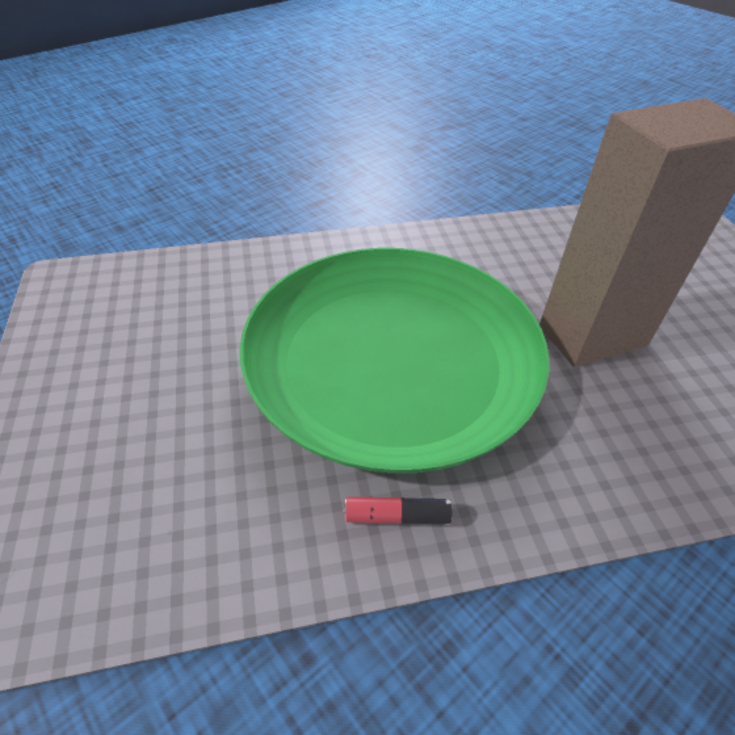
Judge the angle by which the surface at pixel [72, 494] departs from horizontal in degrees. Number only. 0
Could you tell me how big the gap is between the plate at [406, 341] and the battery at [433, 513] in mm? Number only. 10
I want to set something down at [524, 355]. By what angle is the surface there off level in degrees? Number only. 31
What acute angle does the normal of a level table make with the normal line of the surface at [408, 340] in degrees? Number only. 0
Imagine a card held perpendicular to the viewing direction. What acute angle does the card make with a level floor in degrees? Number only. 42
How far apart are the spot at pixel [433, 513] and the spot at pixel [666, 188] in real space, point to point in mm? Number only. 161
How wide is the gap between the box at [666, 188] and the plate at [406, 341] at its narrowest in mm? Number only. 12
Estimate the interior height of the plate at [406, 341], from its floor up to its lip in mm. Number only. 16
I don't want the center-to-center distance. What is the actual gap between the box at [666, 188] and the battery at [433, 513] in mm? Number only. 112
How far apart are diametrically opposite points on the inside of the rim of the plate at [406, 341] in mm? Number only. 153
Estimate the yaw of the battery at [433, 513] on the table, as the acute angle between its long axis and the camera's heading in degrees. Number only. 90
